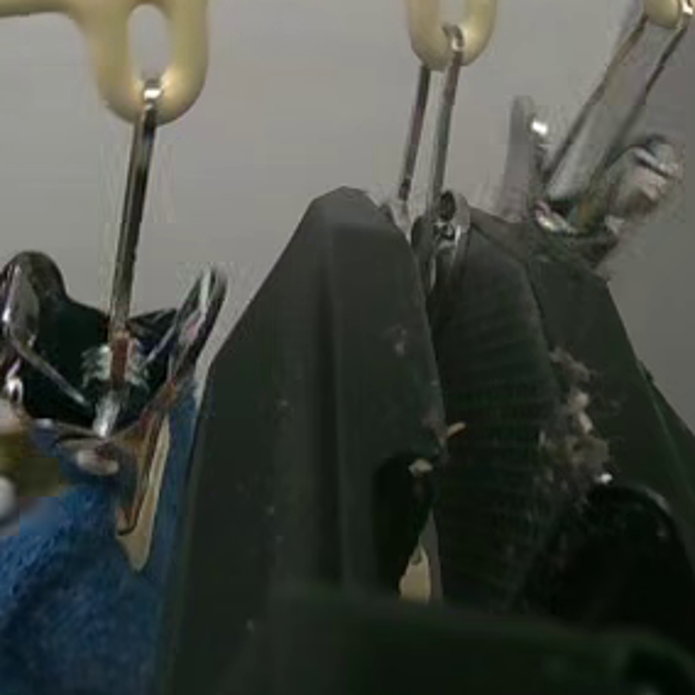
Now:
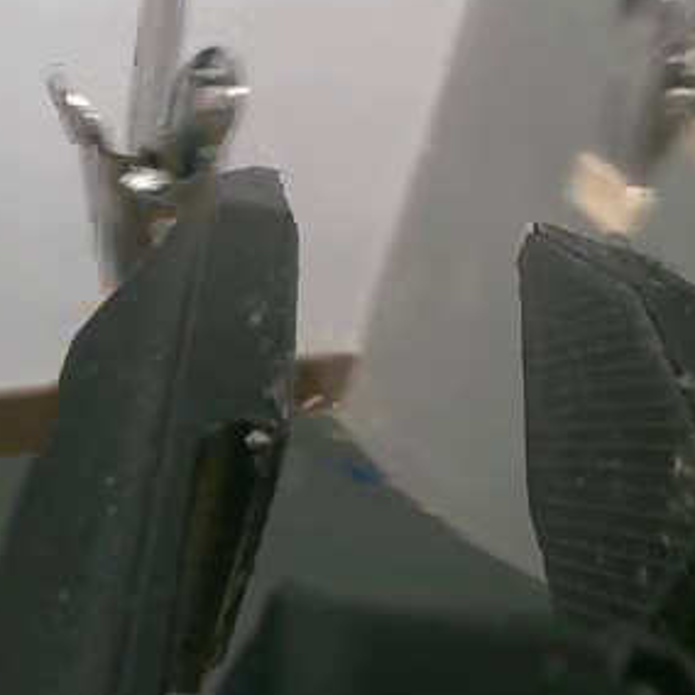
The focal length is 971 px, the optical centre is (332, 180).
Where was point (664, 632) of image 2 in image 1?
on the gripper
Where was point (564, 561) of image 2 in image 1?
on the gripper
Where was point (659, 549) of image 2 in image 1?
on the gripper
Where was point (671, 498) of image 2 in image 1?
on the gripper
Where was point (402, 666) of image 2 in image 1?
on the gripper
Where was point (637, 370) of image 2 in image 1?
on the gripper
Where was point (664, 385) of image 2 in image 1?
on the gripper
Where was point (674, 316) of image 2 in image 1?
on the gripper
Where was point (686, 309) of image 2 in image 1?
on the gripper
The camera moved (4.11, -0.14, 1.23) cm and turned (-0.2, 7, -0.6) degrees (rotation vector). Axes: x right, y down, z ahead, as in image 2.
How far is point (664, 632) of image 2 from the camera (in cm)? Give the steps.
In image 1: it moves with the camera, so can't triangulate
Depth by eye ≈ 6.6 cm
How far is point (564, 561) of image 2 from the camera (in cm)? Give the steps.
In image 1: it moves with the camera, so can't triangulate
Depth by eye ≈ 7.8 cm
